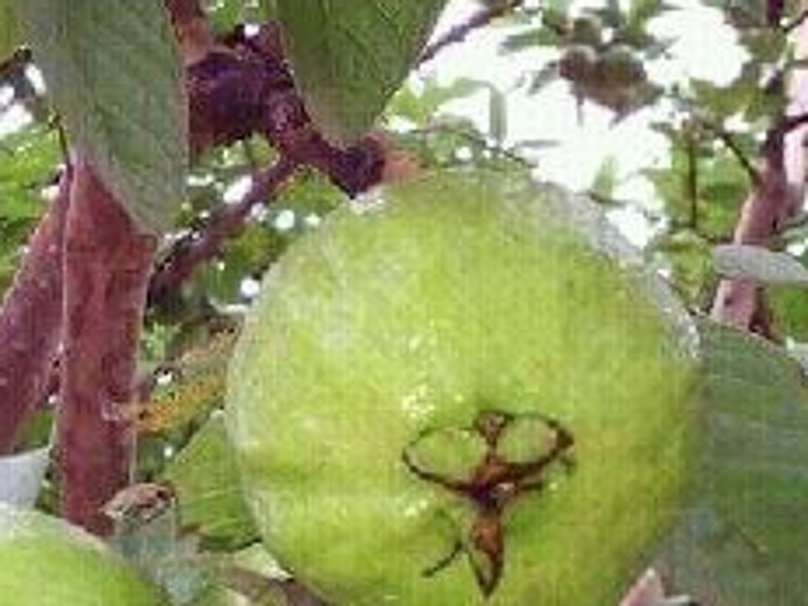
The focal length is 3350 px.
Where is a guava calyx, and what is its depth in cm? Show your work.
Position in the image: (487, 481)
Edges: (428, 576), (522, 411)
Span in the image = √((522 - 428)² + (576 - 411)²) = 190 px
Actual span ≈ 2.8 cm
Depth = focal length · actual span / span in the image = 3350 · 2.8 / 190 = 49.4 cm
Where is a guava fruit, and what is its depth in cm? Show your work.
Position in the image: (466, 408)
Edges: (264, 288), (666, 527)
Span in the image = √((666 - 264)² + (527 - 288)²) = 468 px
Actual span ≈ 7.2 cm
Depth = focal length · actual span / span in the image = 3350 · 7.2 / 468 = 51.5 cm
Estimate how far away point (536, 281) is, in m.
0.515
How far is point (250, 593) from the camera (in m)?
0.553
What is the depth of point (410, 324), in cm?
51.2
